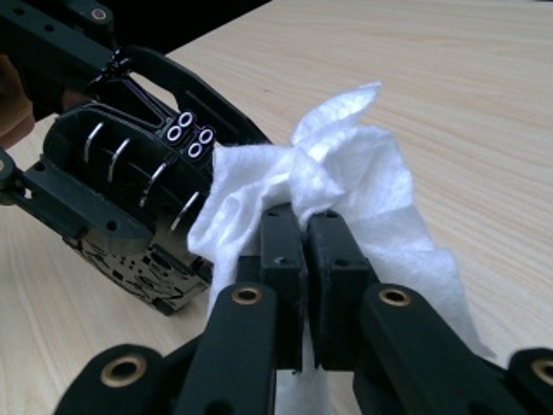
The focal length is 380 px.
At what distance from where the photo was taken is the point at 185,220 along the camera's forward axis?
0.131 meters

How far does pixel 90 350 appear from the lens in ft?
0.656

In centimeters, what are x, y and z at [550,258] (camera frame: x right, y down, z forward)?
(13.2, 2.5, 18.5)

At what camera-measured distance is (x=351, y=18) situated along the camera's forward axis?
46.0cm

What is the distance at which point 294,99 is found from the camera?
348 millimetres

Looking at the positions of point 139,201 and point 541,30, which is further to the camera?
point 541,30

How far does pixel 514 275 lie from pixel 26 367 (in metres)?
0.258

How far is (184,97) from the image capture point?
0.135 meters

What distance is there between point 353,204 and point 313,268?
3.9cm

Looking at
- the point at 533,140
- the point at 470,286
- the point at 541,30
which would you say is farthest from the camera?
the point at 541,30

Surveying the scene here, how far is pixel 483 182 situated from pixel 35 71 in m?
0.237

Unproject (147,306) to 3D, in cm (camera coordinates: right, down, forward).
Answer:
(-7.4, 5.7, 21.2)

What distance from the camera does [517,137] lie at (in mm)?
250

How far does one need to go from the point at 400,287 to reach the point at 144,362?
0.046 m

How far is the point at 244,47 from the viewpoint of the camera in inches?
18.43

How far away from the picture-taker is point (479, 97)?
28.9 centimetres

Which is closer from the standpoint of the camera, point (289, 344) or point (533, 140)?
point (289, 344)
